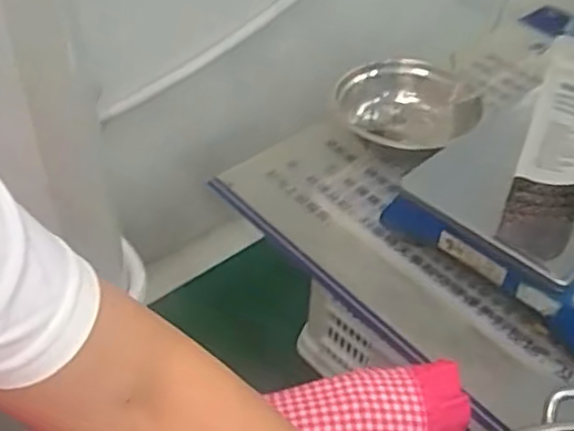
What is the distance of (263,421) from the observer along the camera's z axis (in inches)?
15.36

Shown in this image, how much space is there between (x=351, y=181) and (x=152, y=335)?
63.0 cm

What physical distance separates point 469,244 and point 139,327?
516mm

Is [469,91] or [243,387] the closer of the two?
[243,387]

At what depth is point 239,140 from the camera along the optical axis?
3.351 feet

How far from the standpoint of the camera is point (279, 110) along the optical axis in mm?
1041

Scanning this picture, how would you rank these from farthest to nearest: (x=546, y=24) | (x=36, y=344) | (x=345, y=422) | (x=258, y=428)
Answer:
(x=546, y=24) → (x=345, y=422) → (x=258, y=428) → (x=36, y=344)

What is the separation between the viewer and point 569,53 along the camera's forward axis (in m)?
0.630

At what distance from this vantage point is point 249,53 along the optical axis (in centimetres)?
109.4

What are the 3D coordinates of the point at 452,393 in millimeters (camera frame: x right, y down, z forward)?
(140, 152, 588)

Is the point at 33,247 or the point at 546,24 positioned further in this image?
the point at 546,24

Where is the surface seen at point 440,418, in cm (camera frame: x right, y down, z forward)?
(12.8, 17.0, 57.6)

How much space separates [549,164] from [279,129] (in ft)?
1.416

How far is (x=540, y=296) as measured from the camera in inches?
29.41

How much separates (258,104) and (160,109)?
0.148 meters

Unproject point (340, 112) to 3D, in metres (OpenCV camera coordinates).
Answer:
(0.079, -0.153, 1.045)

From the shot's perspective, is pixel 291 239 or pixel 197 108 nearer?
pixel 291 239

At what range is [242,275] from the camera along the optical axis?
48.99 inches

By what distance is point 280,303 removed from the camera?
1.225 metres

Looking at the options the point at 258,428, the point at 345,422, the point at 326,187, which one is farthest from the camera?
the point at 326,187

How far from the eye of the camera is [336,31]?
125.1 centimetres

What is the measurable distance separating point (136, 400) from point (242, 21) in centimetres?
81.7

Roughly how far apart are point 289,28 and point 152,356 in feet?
2.945
